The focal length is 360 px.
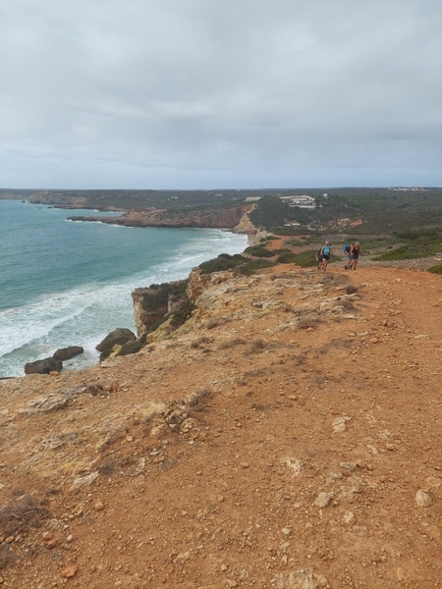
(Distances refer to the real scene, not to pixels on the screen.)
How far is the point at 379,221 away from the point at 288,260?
135 feet

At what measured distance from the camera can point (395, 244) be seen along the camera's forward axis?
89.7ft

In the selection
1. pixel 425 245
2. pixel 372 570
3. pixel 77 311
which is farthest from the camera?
pixel 77 311

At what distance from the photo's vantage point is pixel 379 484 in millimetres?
4727

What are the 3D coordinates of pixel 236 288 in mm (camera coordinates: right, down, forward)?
(733, -307, 17109)

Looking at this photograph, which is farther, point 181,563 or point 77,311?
point 77,311

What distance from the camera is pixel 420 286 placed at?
43.6ft

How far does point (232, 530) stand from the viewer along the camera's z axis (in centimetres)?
430

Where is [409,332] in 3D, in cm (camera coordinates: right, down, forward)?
(493, 99, 931)

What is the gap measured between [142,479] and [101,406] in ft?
9.56

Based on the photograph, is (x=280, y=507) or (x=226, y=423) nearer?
(x=280, y=507)

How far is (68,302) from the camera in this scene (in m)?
34.4

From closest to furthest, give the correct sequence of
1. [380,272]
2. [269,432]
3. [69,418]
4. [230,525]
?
[230,525]
[269,432]
[69,418]
[380,272]

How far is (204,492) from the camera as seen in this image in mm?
4914

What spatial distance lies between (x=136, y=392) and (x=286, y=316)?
19.1ft

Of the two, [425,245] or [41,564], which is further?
[425,245]

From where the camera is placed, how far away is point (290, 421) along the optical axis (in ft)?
20.6

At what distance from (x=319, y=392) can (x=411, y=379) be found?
190 centimetres

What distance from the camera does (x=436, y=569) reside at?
357cm

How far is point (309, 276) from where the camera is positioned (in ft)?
55.0

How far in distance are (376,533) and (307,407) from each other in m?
2.67

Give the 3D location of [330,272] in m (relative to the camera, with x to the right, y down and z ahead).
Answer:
(5.38, -1.09, 17.47)

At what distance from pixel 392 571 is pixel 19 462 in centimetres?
576
